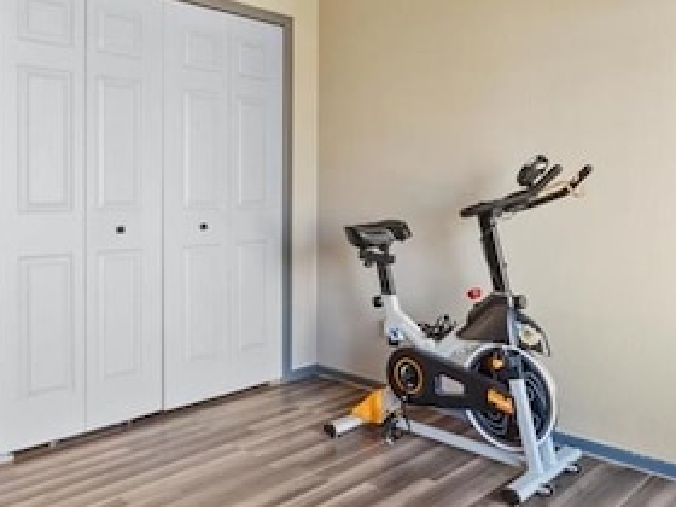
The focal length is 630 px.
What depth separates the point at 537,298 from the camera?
311 cm

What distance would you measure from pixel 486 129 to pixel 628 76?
758mm

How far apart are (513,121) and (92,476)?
8.35 ft

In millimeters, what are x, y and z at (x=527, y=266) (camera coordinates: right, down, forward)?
(949, 53, 3128)

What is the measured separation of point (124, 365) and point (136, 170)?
3.33 feet

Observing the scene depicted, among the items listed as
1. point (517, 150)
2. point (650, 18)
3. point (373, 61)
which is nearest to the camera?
point (650, 18)

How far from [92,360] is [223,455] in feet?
2.69

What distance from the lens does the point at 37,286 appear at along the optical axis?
9.95 feet

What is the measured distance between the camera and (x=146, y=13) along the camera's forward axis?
3.26 meters

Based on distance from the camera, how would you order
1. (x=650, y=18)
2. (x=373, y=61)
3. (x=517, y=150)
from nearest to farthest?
1. (x=650, y=18)
2. (x=517, y=150)
3. (x=373, y=61)

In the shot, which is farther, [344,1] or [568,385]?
[344,1]

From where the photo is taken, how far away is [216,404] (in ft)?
12.4

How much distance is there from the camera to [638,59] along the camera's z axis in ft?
8.80

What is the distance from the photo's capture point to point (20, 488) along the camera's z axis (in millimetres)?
2738

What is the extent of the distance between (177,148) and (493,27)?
183cm

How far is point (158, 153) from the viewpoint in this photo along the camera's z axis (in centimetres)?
341

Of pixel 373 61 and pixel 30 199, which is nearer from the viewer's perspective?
pixel 30 199

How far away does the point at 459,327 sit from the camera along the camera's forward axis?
3.05 meters

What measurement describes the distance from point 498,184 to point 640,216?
0.73 meters

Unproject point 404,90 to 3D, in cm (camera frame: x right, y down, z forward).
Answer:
(40, -98, 366)

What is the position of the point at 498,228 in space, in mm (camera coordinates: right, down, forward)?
(808, -139, 3128)

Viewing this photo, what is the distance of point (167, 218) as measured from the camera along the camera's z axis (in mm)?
3507

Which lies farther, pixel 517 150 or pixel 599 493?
pixel 517 150
